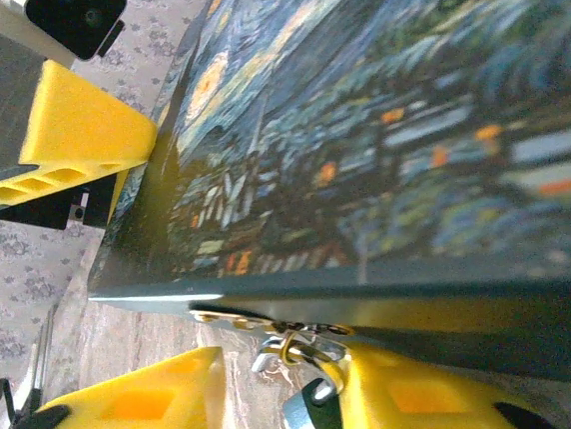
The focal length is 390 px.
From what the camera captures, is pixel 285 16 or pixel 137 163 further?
pixel 137 163

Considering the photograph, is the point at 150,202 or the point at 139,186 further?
the point at 139,186

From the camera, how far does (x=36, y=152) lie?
115 millimetres

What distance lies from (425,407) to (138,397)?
2.09 inches

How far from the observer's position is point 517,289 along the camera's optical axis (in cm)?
2.7

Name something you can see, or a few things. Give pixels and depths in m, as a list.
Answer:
- padlock [303, 423]: 0.092 m

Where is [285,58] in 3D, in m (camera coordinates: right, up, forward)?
(0.000, 0.028, 0.069)

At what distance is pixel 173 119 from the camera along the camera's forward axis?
0.408ft

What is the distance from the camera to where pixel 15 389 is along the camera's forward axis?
639mm

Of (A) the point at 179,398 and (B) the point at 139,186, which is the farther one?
(B) the point at 139,186

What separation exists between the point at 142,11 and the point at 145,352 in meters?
0.575

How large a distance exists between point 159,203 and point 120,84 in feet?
2.059

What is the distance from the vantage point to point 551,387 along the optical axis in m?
0.084

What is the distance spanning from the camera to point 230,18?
0.382ft

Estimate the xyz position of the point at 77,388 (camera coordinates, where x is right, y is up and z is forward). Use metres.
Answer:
(-0.196, -0.164, 0.359)

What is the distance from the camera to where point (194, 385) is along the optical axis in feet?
0.231

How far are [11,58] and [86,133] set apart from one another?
1.36 inches

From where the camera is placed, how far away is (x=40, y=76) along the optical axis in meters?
0.119
